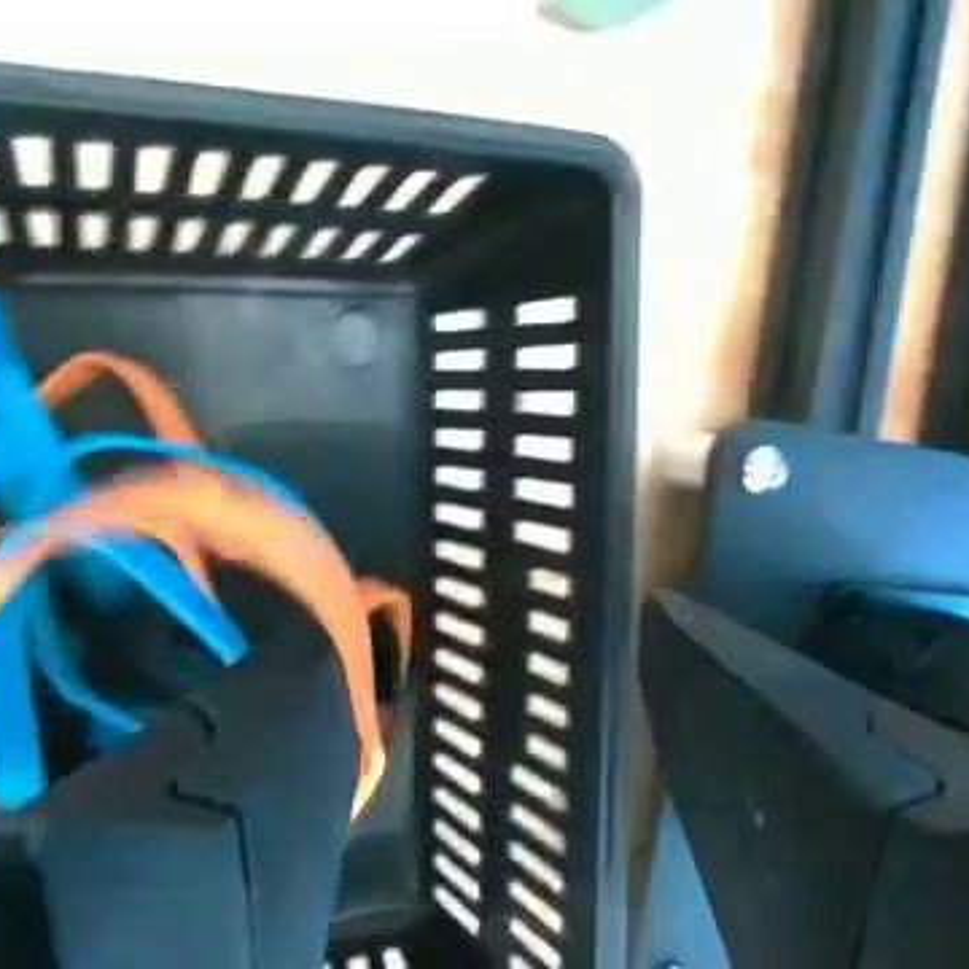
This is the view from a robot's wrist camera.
Give the end-effector-frame move to the black slotted basket @ (x=222, y=329), all three parts. Measure in metres.

left by 0.047 meters, up by 0.027 meters and forward by 0.056 meters

